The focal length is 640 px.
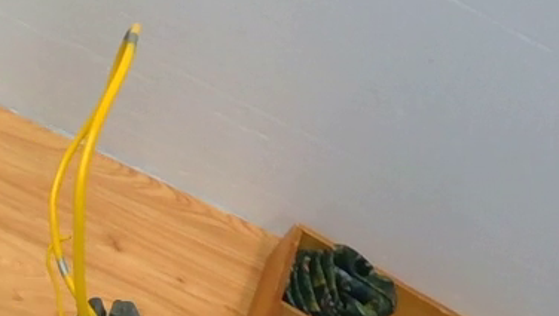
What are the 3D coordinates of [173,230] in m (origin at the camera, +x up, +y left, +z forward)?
(-0.058, 0.086, 0.509)

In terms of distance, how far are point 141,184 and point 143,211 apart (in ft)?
0.10

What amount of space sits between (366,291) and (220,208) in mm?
152

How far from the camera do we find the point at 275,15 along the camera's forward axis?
454 millimetres

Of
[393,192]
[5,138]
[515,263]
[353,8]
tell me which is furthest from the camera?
[515,263]

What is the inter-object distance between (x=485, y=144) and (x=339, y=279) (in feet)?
0.47

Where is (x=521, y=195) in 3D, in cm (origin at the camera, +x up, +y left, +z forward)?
(-3.0, -17.5, 52.5)

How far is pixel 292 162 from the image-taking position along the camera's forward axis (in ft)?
1.71

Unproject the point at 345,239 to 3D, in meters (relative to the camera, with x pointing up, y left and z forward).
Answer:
(-0.070, -0.053, 0.564)

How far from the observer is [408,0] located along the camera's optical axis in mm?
444

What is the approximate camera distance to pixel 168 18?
1.502ft

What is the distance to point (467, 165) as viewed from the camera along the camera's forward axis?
51.3 centimetres

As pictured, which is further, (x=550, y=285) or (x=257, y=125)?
(x=550, y=285)

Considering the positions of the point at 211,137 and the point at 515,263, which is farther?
the point at 515,263

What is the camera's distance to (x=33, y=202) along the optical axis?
0.45m

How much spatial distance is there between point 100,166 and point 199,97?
105 mm

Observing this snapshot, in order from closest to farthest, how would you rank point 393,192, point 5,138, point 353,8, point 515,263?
point 353,8
point 5,138
point 393,192
point 515,263

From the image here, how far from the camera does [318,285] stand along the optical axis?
47.0 centimetres

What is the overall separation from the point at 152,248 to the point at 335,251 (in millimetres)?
137

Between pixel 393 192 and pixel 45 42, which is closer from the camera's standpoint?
pixel 45 42

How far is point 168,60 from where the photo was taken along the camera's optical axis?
1.565ft

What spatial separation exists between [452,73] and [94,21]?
0.25m

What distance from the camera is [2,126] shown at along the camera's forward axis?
493 mm
